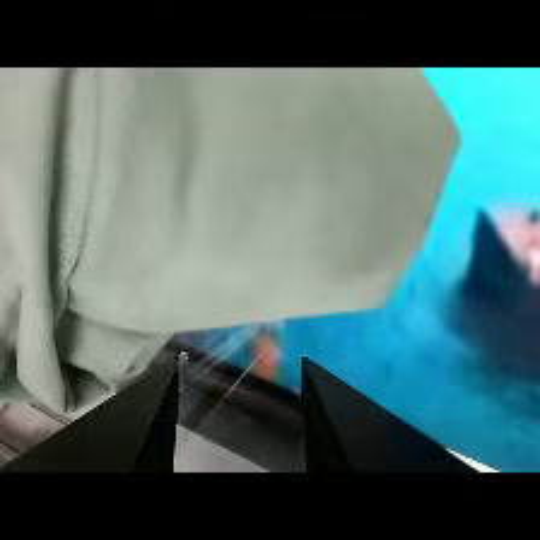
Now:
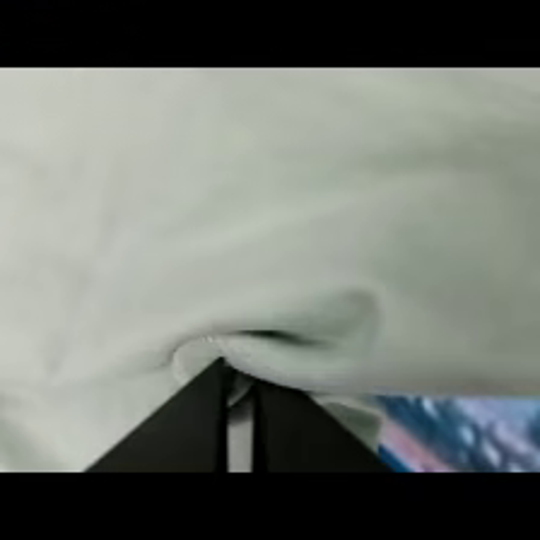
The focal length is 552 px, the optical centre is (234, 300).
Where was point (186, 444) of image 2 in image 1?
on the gripper
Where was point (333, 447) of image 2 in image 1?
on the gripper
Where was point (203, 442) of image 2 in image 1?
on the gripper
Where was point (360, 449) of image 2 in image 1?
on the gripper
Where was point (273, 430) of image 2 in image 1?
on the gripper
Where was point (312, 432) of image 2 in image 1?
on the gripper
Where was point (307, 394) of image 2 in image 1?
on the gripper
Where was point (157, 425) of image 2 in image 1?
on the gripper
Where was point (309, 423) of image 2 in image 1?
on the gripper
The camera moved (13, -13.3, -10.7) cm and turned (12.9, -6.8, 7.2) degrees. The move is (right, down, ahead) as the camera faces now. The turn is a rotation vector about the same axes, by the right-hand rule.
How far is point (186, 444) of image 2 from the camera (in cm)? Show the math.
In image 1: it moves with the camera, so can't triangulate
Depth ≈ 10.7 cm
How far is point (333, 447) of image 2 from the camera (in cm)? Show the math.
In image 1: it moves with the camera, so can't triangulate
Depth ≈ 10.8 cm
